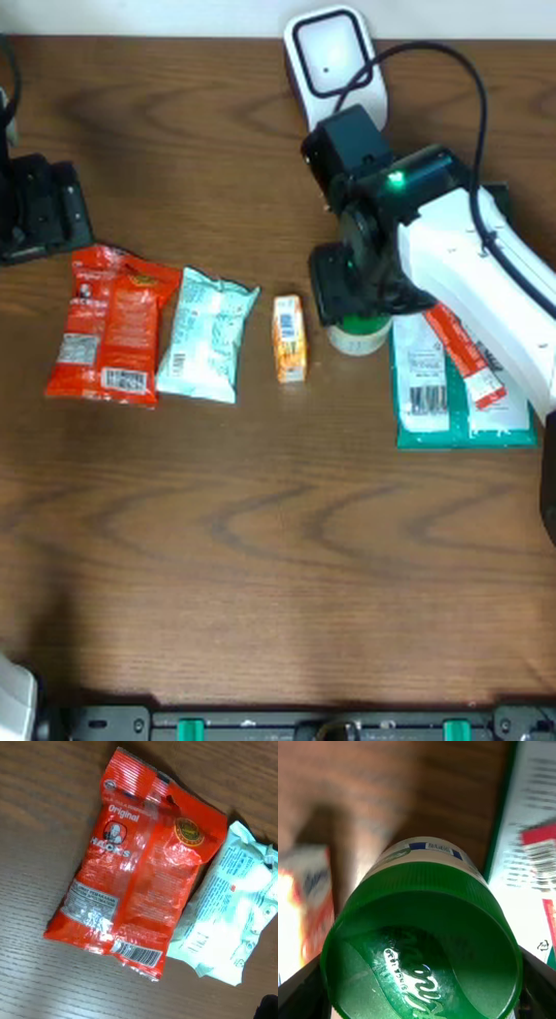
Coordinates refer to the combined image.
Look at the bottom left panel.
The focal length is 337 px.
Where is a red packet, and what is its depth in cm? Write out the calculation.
Location: (137, 863)
Opposite edges: (106, 954), (174, 781)
Size in the image = √((174 − 106)² + (954 − 781)²) = 186 px
True size ≈ 15.2 cm
Distance from the camera = focal length × true size / size in the image = 337 × 15.2 / 186 = 27.5 cm
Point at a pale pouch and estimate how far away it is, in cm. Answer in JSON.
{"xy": [235, 904], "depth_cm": 28.6}
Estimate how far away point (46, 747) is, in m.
0.272
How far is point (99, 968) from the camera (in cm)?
31.9
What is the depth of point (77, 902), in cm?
27.1
